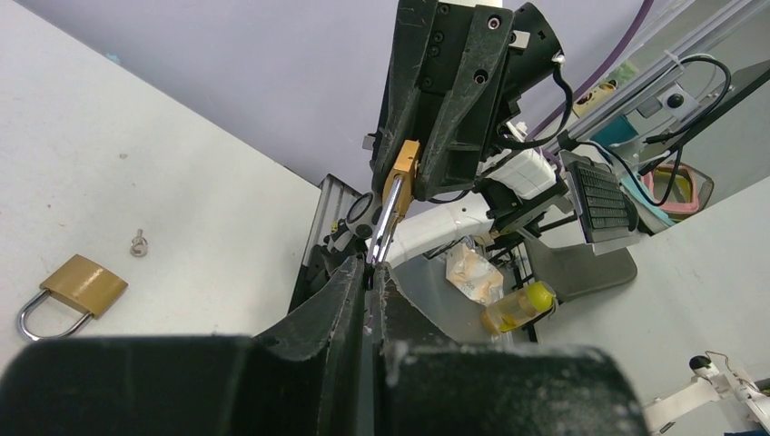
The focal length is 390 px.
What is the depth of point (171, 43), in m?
0.69
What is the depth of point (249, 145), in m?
0.82
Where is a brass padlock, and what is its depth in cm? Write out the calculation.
Position in the image: (81, 283)
Endpoints: (46, 279), (87, 321)
Span in pixels = √((87 - 46)² + (321 - 279)²) = 59 px
Real span ≈ 6.1 cm
Distance = focal length · real span / span in pixels = 390 · 6.1 / 59 = 40.3 cm
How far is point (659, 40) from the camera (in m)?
0.68
